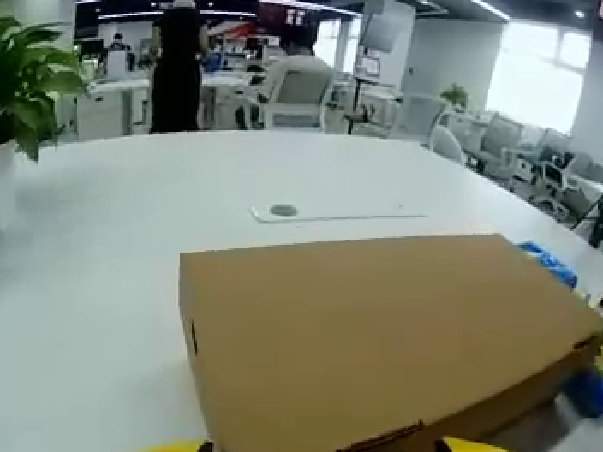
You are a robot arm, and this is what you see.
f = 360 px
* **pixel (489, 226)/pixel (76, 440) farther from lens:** pixel (489, 226)
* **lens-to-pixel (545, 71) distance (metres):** 3.942
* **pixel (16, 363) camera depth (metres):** 0.213
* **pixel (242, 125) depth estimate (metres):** 2.809
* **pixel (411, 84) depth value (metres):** 6.260
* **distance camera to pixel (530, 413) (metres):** 0.230
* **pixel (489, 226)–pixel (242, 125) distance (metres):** 2.486
